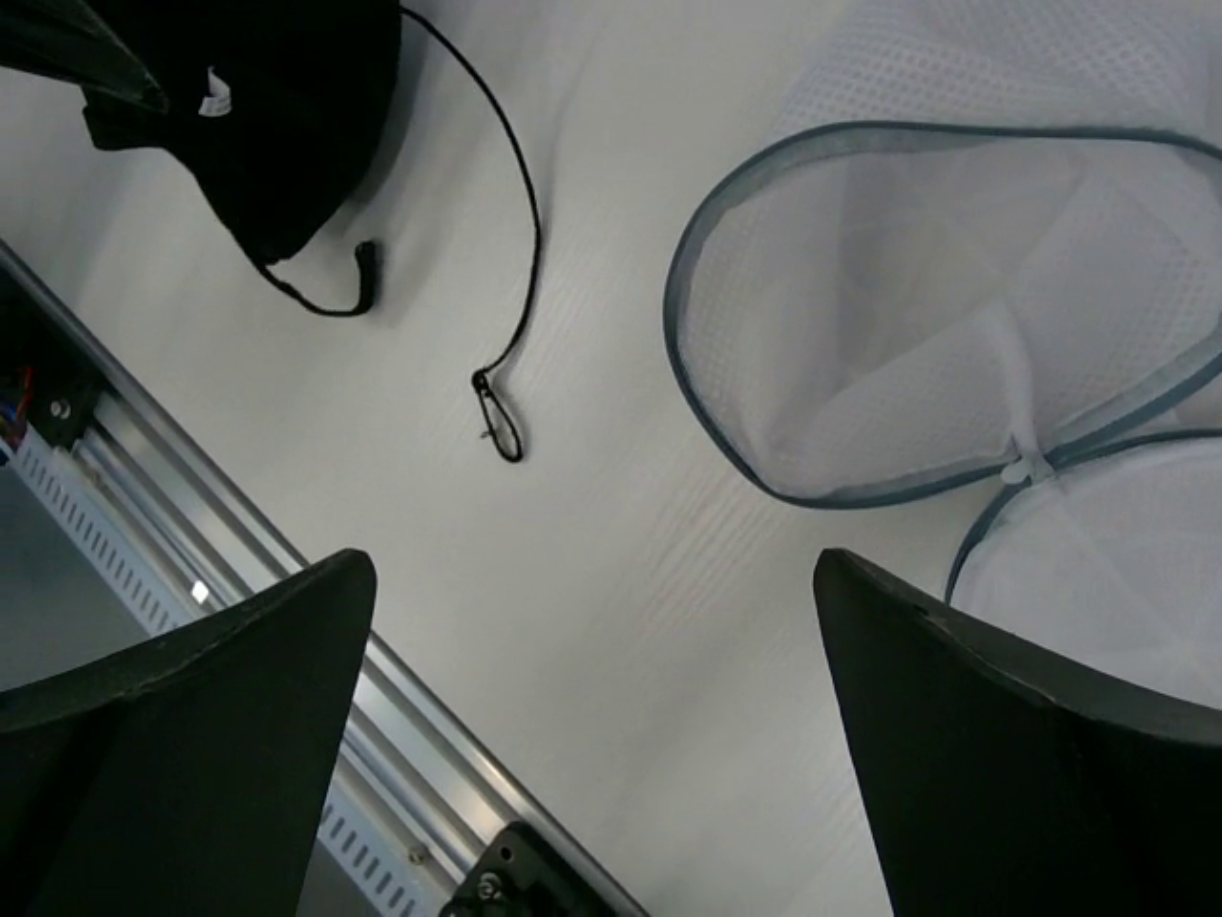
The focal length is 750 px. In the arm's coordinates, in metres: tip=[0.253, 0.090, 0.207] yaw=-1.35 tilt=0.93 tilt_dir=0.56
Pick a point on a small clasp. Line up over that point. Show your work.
Small clasp: pixel (501, 411)
Spot straight below the gripper: (776, 505)
Gap right in the picture ≈ -0.142 m
Gap up in the picture ≈ 0.043 m
Picture right, in the arm's axes = (cos(yaw), sin(yaw)) = (cos(-1.35), sin(-1.35)) = (0.219, -0.976)
Picture up, in the arm's axes = (-sin(yaw), cos(yaw)) = (0.976, 0.219)
Move = gap right × picture right + gap up × picture up = -0.142 × (0.219, -0.976) + 0.043 × (0.976, 0.219) = (0.011, 0.148) m
Goal = tip + move = (0.253, 0.090) + (0.011, 0.148) = (0.264, 0.238) m
Length of the move = √(0.011² + 0.148²) = 0.148 m
Lined up before moving (within 0.02 m)? 0.148 ≥ 0.02, so no
